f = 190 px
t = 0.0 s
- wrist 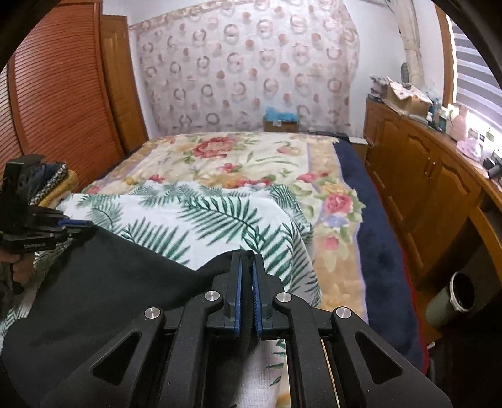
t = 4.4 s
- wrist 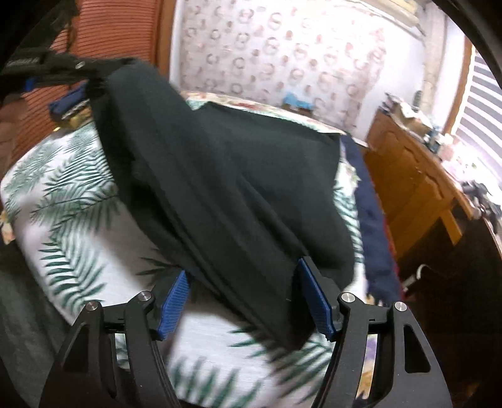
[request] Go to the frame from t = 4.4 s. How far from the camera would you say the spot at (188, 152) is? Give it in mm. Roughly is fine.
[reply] Roughly 101 mm
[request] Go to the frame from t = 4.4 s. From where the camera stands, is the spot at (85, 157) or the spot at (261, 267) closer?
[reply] The spot at (261, 267)
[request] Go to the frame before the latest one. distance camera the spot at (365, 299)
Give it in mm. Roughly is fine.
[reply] Roughly 348 mm
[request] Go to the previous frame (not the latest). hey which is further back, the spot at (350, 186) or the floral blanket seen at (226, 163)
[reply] The floral blanket seen at (226, 163)
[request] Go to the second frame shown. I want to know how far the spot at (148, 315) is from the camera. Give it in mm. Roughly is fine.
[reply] Roughly 61 mm
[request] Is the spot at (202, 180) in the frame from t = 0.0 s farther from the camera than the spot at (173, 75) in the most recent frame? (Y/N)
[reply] N
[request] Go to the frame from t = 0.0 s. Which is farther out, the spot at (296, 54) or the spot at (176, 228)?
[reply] The spot at (296, 54)
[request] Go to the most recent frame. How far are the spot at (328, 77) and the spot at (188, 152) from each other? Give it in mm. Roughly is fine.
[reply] Roughly 2140 mm
